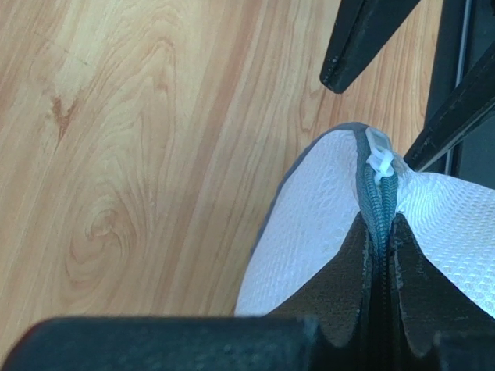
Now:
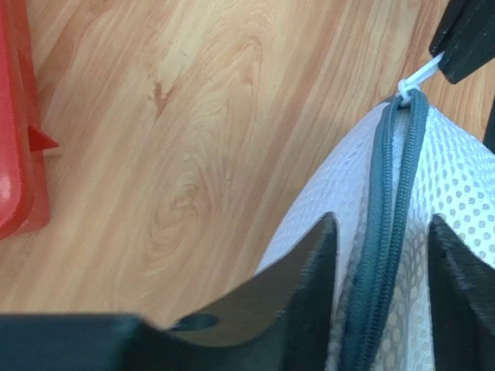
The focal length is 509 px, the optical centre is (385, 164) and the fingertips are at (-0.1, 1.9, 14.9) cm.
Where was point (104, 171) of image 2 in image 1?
[2, 206]
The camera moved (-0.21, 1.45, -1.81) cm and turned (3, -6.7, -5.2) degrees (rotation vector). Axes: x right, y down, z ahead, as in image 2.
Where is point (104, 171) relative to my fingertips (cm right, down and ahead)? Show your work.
Match in image 1: (2, 206)
Lens distortion: small
Corrected for the turn = (2, 206) rotated by (-3, 6.7, 5.2) degrees = (84, 199)
Disparity in y = 199 - 171 = 28 px
Pixels from centre = 199 - 164 = 35 px
Depth = (focal length * move down - pixels from centre * move ahead) / disparity = (509 * 1.45 - 35 * (-1.81)) / 28 = (738.05 - (-63.35)) / 28 = 801.4 / 28 = 28.6 cm
Right of the camera = (x - centre x) * depth / focal length = (104 - 385) * 28.6 / 509 = -15.8 cm
Down from the camera = (y - centre y) * depth / focal length = (171 - 164) * 28.6 / 509 = 0.4 cm
Offset = (right, down, depth) - fingertips = (-15.8, 0.4, 28.6) - (-0.1, 1.9, 14.9) = (-15.7, -1.5, 13.7) cm
Would the fingertips close on that exact spot? no
